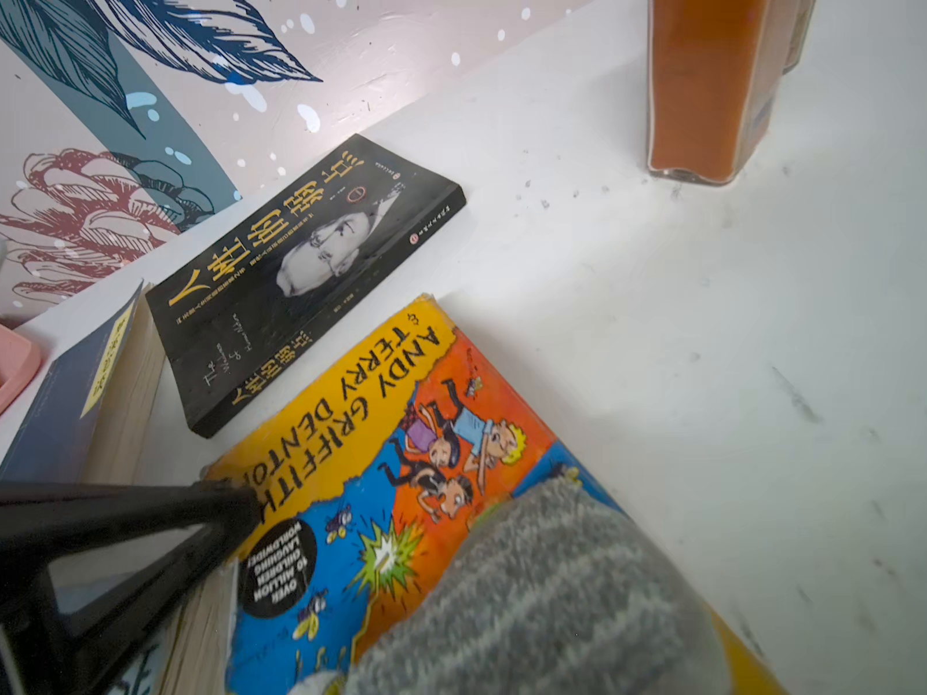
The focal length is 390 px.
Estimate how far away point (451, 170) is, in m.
0.270
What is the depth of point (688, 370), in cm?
13.4
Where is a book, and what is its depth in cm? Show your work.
Location: (263, 293)
Edge pixels: (173, 370), (408, 161)
Size in the image = sqrt((408 - 173)^2 + (370 - 161)^2) = 314 px
Actual size ≈ 19.2 cm
Distance = focal length * actual size / size in the image = 390 * 19.2 / 314 = 23.8 cm
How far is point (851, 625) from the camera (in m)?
0.088
